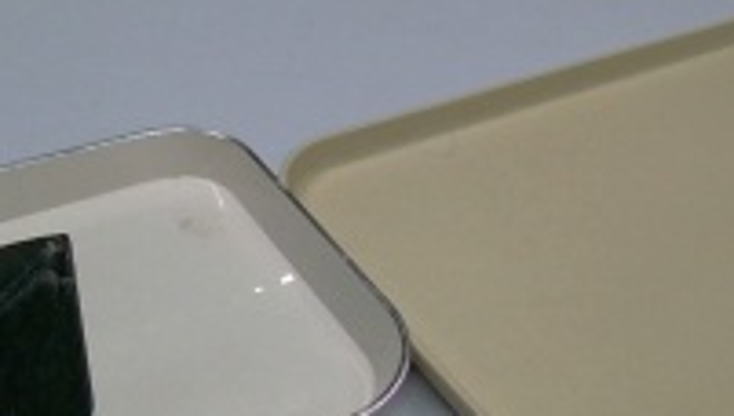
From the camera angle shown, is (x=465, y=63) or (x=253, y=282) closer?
(x=253, y=282)

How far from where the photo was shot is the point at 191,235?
279mm

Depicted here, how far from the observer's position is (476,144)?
0.33 meters

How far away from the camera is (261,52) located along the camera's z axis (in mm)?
388

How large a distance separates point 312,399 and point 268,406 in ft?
0.04

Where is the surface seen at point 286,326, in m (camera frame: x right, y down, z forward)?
(-0.025, 0.037, 0.248)

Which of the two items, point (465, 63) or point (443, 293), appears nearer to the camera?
point (443, 293)

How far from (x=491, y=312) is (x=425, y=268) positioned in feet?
0.09

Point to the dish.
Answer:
(100, 315)

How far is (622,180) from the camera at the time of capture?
31.8cm

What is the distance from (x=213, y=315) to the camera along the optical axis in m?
0.25

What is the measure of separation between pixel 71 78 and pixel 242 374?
0.19 metres

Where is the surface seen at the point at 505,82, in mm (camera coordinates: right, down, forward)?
(67, -60, 383)

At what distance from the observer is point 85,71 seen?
36.5 centimetres

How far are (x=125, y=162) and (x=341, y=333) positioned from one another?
110 millimetres

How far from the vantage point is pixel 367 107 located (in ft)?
1.16

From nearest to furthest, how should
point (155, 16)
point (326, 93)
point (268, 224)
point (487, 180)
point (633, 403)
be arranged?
1. point (633, 403)
2. point (268, 224)
3. point (487, 180)
4. point (326, 93)
5. point (155, 16)

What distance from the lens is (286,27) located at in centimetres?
41.1
